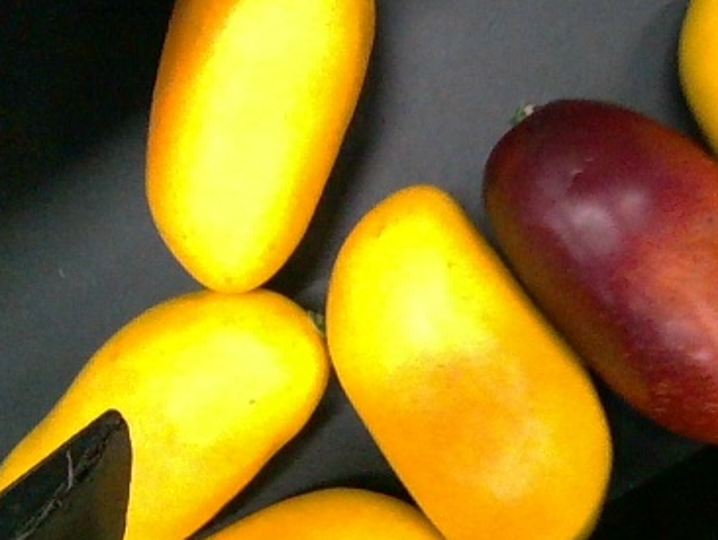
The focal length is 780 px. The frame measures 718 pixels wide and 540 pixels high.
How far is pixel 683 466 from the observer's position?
9.07 inches

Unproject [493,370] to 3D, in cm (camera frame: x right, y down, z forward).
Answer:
(3.3, 2.4, 19.0)

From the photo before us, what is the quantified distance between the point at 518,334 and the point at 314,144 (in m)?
0.074

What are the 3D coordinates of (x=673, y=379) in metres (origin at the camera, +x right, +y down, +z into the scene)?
(0.072, 0.025, 0.177)

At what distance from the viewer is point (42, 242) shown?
0.863ft

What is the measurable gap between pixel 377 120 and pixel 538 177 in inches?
2.84

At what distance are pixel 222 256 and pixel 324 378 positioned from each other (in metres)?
0.046

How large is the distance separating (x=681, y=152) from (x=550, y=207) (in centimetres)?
3.3

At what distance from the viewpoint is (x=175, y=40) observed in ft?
0.699

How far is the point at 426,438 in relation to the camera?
195 mm

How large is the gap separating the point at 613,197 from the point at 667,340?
0.114ft

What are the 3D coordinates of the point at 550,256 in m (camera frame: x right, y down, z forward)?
(0.045, -0.003, 0.184)

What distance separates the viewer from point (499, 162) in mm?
197

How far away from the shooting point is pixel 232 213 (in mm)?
206

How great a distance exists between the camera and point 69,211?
0.856 feet

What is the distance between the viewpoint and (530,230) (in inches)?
7.35

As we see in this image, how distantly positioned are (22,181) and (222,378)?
10.8cm

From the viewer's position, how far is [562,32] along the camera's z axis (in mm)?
233
